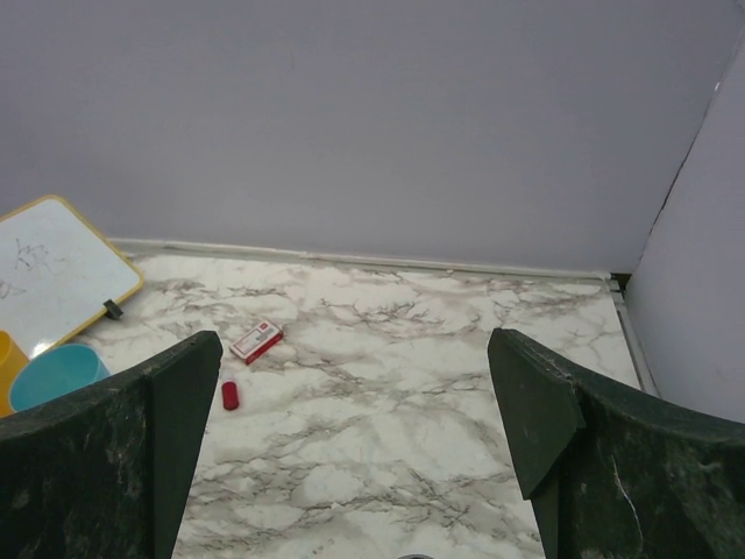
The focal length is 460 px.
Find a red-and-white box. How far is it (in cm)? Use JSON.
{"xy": [264, 334], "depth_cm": 67.0}
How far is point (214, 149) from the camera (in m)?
0.719
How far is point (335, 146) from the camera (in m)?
0.685
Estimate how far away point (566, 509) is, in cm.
9.3
